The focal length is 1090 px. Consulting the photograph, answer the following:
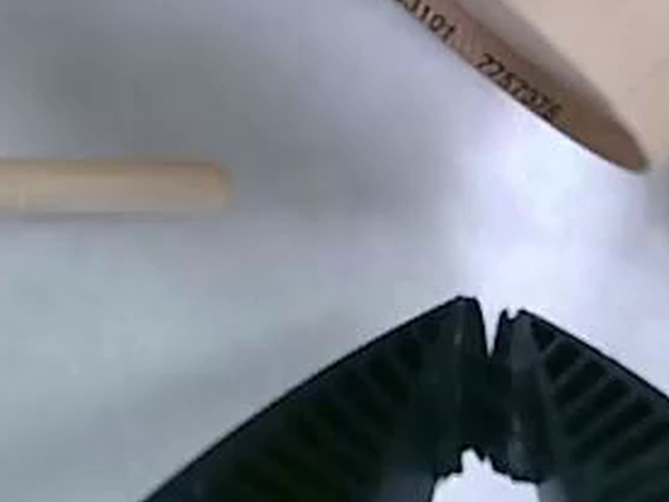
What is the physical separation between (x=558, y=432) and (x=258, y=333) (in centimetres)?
7.0

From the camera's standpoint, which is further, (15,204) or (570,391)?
(15,204)

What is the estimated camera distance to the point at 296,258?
16.7 cm

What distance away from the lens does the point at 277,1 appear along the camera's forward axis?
0.161 metres

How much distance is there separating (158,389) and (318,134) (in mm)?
43

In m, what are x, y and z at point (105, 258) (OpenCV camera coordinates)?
(-0.032, 0.001, 0.164)

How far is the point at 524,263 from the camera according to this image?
17.2cm

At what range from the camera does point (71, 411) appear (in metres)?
0.166

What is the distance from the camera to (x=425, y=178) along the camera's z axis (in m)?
0.168

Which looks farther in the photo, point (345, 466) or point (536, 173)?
point (536, 173)

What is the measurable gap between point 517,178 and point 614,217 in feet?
0.058

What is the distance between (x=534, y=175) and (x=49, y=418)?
7.8 cm

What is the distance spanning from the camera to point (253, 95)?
0.163 meters

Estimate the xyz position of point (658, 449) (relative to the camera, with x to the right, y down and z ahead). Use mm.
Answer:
(30, 19, 101)

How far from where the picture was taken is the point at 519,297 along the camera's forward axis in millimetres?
172

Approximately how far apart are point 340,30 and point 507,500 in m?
0.079

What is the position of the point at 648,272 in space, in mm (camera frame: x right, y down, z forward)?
(51, 4, 175)

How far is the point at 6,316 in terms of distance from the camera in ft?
0.535

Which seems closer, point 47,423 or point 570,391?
point 570,391

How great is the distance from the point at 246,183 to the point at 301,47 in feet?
0.070

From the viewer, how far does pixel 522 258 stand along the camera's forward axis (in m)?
0.172
